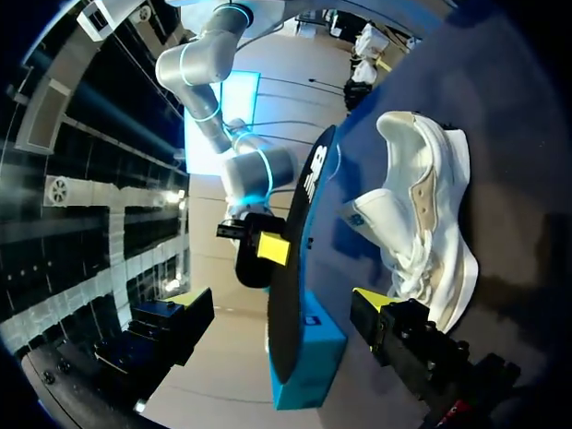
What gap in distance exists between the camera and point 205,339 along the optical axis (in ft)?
6.671

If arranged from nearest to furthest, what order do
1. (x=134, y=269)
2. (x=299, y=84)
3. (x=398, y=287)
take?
(x=398, y=287), (x=299, y=84), (x=134, y=269)

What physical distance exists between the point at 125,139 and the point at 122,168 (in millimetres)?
722

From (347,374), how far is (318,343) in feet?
0.376

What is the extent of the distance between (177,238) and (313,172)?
743.1 cm

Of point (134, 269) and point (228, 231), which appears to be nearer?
point (228, 231)

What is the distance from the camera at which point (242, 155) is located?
15.93 inches

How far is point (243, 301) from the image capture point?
8.385 ft

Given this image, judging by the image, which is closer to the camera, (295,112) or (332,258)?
(332,258)

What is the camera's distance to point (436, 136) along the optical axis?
5.88 inches

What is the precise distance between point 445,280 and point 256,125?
2315 mm

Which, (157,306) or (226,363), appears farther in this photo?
(226,363)

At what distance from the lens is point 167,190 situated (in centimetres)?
557.0

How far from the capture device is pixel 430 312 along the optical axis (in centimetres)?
13.8

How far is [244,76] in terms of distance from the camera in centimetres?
127.9

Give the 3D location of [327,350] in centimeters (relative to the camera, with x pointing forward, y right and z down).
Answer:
(37.5, 10.1, 32.1)

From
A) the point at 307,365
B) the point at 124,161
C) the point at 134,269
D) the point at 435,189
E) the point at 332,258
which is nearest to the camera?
the point at 435,189

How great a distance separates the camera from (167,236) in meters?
5.852

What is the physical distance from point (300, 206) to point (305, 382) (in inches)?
18.89

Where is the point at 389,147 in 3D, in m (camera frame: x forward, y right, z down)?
(0.217, 0.134, -0.088)

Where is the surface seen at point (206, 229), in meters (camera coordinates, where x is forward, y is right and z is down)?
(2.306, -1.002, 0.184)

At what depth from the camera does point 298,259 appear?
14.5cm

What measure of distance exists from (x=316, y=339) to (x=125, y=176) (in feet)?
17.669
